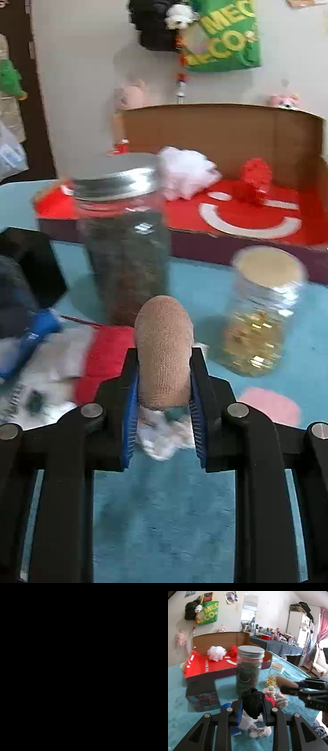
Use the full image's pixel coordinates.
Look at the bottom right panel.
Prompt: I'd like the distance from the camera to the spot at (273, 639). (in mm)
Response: 1335 mm

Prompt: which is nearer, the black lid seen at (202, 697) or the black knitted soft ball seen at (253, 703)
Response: the black knitted soft ball

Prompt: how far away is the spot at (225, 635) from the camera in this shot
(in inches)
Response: 16.4 in

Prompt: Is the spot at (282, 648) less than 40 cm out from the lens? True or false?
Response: false

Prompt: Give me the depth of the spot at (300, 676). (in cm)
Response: 32.7 cm

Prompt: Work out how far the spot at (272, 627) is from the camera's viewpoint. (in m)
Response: 1.499 m

